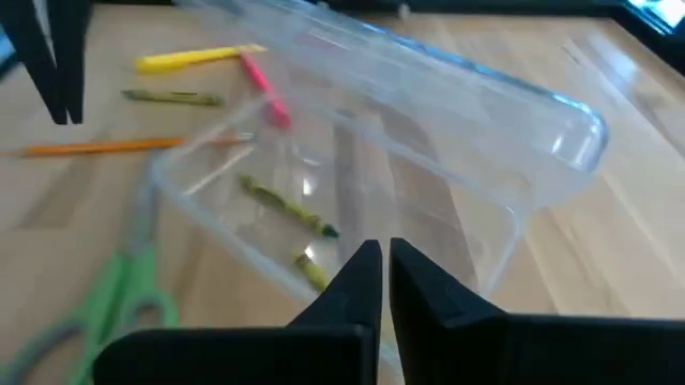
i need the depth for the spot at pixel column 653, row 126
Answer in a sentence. From the viewpoint of this photo, the spot at pixel column 653, row 126 is 335 mm away.
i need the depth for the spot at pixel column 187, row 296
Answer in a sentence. From the viewpoint of this photo, the spot at pixel column 187, row 296 is 205 mm away.
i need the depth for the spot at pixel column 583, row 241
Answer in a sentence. From the viewpoint of this photo, the spot at pixel column 583, row 241 is 245 mm away.
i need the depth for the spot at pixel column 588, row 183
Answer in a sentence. From the viewpoint of this photo, the spot at pixel column 588, row 183 is 282 mm away.
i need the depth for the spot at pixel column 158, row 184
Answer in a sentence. From the viewpoint of this photo, the spot at pixel column 158, row 184 is 258 mm away.
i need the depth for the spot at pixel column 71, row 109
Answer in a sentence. From the viewpoint of this photo, the spot at pixel column 71, row 109 is 151 mm away.
